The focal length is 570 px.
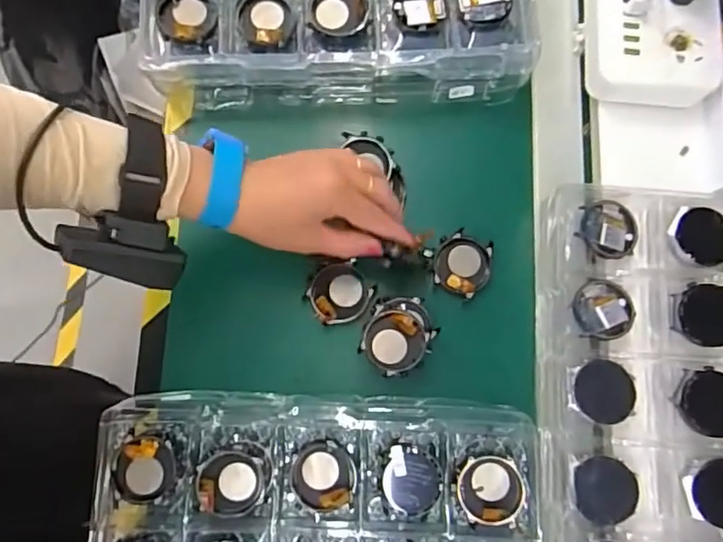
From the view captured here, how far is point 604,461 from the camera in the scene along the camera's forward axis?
15.41 inches

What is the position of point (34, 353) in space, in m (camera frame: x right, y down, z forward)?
(-0.462, 0.116, 0.808)

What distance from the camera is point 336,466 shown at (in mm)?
399

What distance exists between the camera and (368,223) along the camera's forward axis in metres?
0.388

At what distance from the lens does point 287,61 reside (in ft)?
1.395

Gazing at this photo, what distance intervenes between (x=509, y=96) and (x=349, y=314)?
0.728 ft

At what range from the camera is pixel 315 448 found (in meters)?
0.397

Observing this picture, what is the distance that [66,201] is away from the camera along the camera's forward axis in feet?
1.037

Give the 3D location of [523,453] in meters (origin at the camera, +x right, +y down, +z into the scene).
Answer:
(0.112, 0.126, 0.395)

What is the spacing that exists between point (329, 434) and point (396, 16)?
1.052 feet

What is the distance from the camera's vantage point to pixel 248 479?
39.6 cm

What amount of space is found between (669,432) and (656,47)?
284 mm

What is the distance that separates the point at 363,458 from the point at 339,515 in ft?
0.137

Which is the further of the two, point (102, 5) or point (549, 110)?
point (102, 5)

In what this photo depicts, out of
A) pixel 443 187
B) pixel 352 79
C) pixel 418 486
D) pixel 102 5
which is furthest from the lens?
pixel 102 5

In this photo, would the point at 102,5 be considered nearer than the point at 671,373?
No

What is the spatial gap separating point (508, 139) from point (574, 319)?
0.173 metres

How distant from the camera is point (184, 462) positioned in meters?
0.397

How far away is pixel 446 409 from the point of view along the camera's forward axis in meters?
0.410

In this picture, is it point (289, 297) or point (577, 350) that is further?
point (289, 297)

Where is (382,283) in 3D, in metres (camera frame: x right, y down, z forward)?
(0.017, 0.009, 0.445)

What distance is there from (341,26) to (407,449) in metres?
0.320

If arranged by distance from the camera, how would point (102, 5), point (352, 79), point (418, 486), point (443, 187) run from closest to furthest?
point (418, 486) < point (352, 79) < point (443, 187) < point (102, 5)
